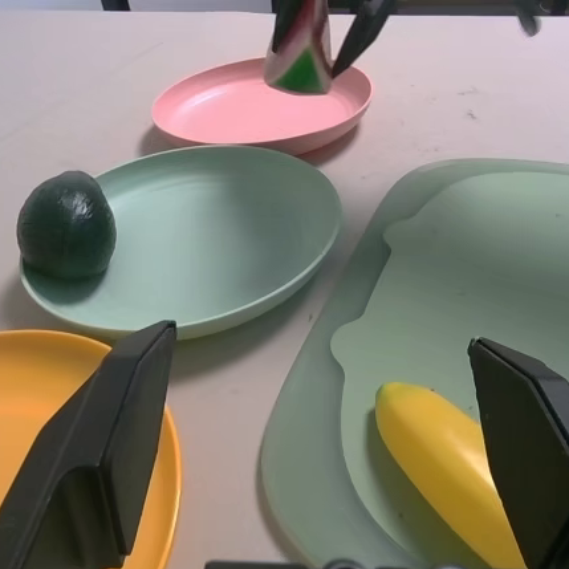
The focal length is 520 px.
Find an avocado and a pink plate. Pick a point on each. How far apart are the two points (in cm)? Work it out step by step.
Avocado: at (65, 219), depth ~ 29.9 cm
Pink plate: at (224, 105), depth ~ 50.7 cm
Difference in the image plane ~ 16.7 cm
Depth difference = 50.7 - 29.9 = 20.8 cm
Distance = sqrt(difference in the image plane**2 + depth difference**2) = sqrt(16.7**2 + 20.8**2) = 26.7 cm
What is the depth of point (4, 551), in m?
0.066
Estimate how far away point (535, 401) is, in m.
0.095
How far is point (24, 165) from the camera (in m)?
0.466
